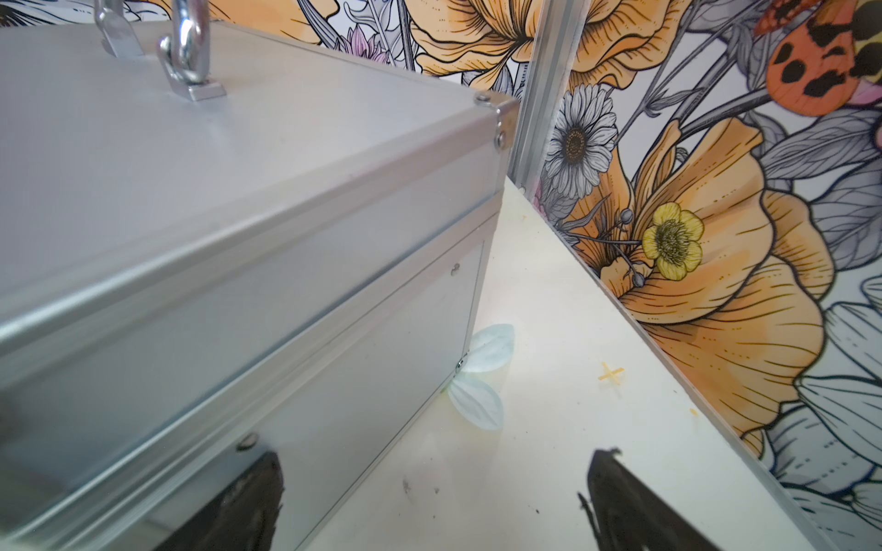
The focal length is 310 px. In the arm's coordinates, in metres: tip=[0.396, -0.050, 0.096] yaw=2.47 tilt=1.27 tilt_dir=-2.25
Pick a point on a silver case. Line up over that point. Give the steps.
Silver case: at (240, 214)
Where the gripper would land: (427, 531)
Error right in the picture ~ -0.043 m
Error up in the picture ~ 0.022 m
Picture right, in the arm's axes = (cos(yaw), sin(yaw)) = (cos(2.47), sin(2.47)) = (-0.783, 0.622)
Picture up, in the arm's axes = (-sin(yaw), cos(yaw)) = (-0.622, -0.783)
Move = error right * picture right + error up * picture up = -0.043 * (-0.783, 0.622) + 0.022 * (-0.622, -0.783) = (0.020, -0.044) m
New position = tip + move = (0.396, -0.050) + (0.020, -0.044) = (0.416, -0.094) m
Distance to move = sqrt(0.020**2 + (-0.044)**2) = 0.048 m
Lined up to begin with (within 0.02 m)? 0.048 >= 0.02, so no
